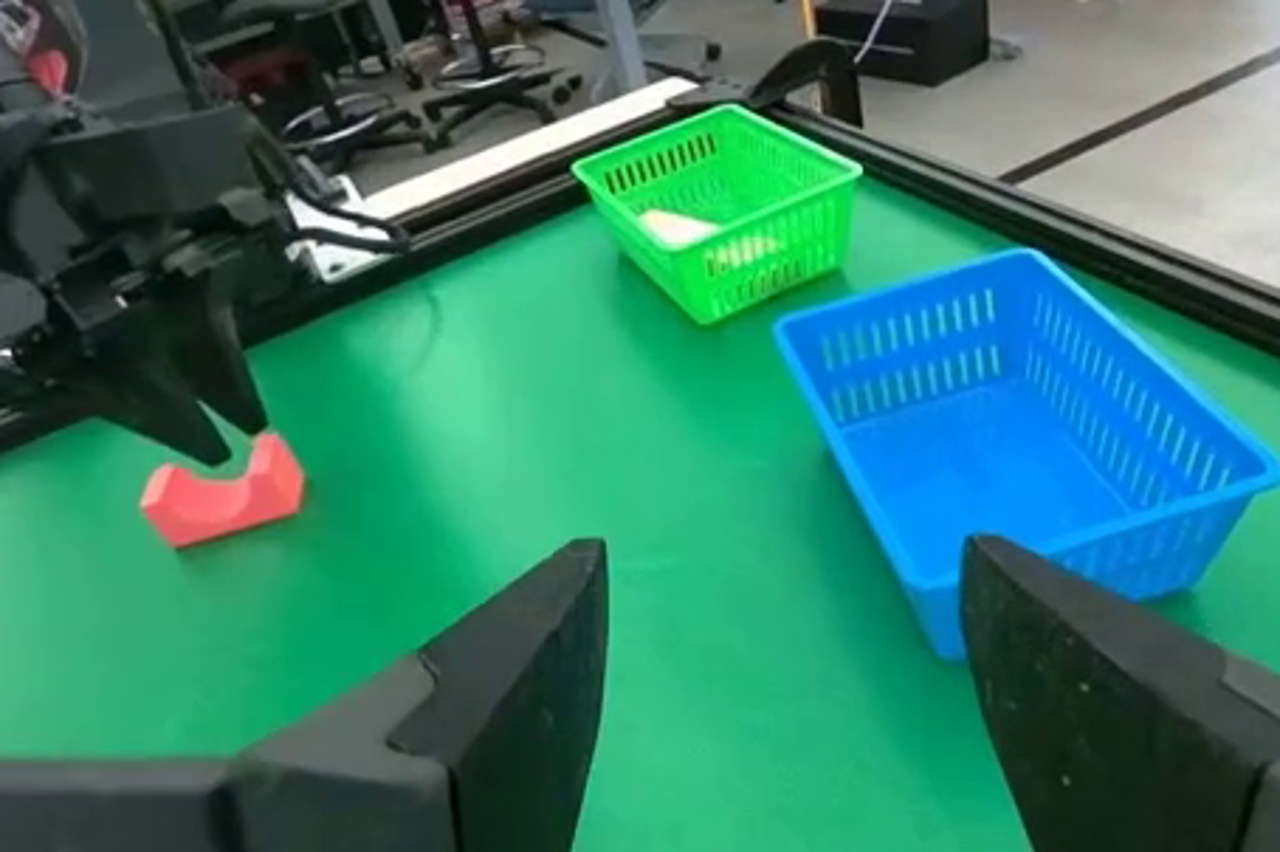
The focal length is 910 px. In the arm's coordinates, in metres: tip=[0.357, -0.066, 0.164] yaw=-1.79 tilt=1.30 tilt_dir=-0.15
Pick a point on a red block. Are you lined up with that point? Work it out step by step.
Red block: at (195, 509)
Spot straight below the gripper: below the picture
Gap right in the picture ≈ -0.277 m
Gap up in the picture ≈ 0.228 m
Picture right, in the arm's axes = (cos(yaw), sin(yaw)) = (cos(-1.79), sin(-1.79)) = (-0.217, -0.976)
Picture up, in the arm's axes = (-sin(yaw), cos(yaw)) = (0.976, -0.217)
Move = gap right × picture right + gap up × picture up = -0.277 × (-0.217, -0.976) + 0.228 × (0.976, -0.217) = (0.283, 0.221) m
Goal = tip + move = (0.357, -0.066) + (0.283, 0.221) = (0.640, 0.155) m
Length of the move = √(0.283² + 0.221²) = 0.359 m
Lined up (within 0.02 m)? 0.359 ≥ 0.02, so no
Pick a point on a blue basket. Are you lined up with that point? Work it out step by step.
Blue basket: at (1016, 427)
Spot straight below the gripper: below the picture
Gap right in the picture ≈ 0.083 m
Gap up in the picture ≈ 0.214 m
Picture right, in the arm's axes = (cos(yaw), sin(yaw)) = (cos(-1.79), sin(-1.79)) = (-0.217, -0.976)
Picture up, in the arm's axes = (-sin(yaw), cos(yaw)) = (0.976, -0.217)
Move = gap right × picture right + gap up × picture up = 0.083 × (-0.217, -0.976) + 0.214 × (0.976, -0.217) = (0.191, -0.127) m
Goal = tip + move = (0.357, -0.066) + (0.191, -0.127) = (0.548, -0.193) m
Length of the move = √(0.191² + (-0.127)²) = 0.229 m
Lined up (within 0.02 m)? 0.229 ≥ 0.02, so no
